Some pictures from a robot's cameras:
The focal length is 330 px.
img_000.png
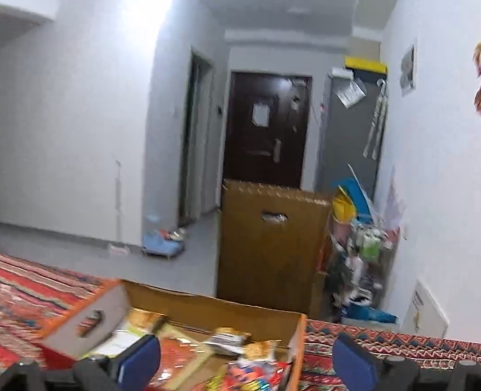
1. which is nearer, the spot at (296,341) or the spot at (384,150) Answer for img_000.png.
the spot at (296,341)
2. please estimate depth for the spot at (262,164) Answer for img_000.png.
480.5 cm
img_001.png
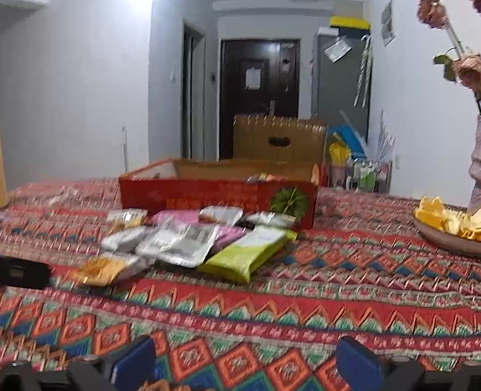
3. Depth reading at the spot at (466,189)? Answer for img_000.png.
99.1 cm
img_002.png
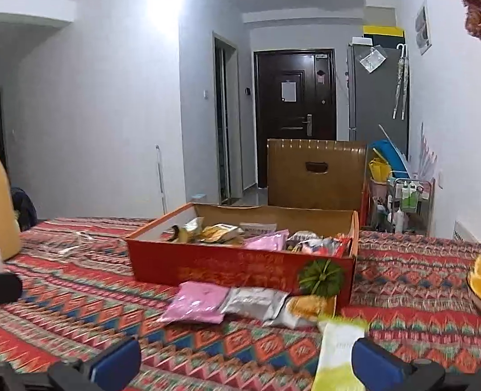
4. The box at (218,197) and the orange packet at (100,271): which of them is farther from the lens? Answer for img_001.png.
the box
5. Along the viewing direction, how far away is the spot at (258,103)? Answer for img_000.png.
468.9 cm
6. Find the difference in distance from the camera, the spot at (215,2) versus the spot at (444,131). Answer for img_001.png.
314.6 cm
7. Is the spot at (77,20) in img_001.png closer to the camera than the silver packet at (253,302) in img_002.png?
no
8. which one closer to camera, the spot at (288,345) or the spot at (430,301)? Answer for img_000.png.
the spot at (288,345)
